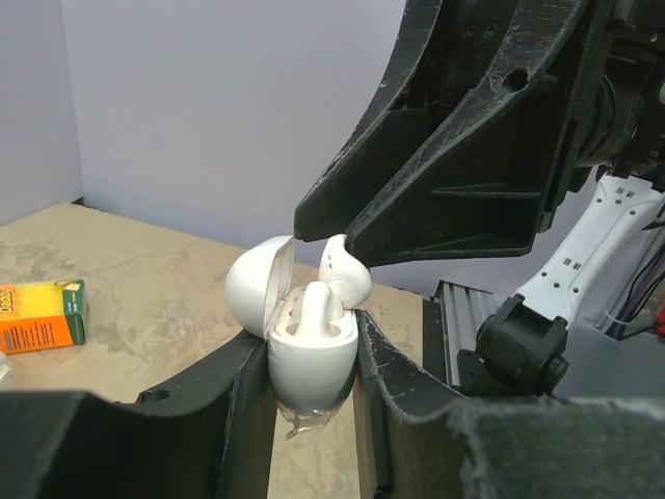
Compared with the surface at (300, 210), the surface at (207, 203) is farther from the lens by 62 cm.
Measured from the camera, the surface at (153, 379) is 45 cm away.
The surface at (446, 267) is at a depth of 74 cm.
distance from the surface at (300, 210) to the surface at (134, 183) is roughly 75 cm
The distance from the camera to the surface at (202, 229) is 79 cm.
The distance from the camera to the surface at (134, 183) is 78 cm.
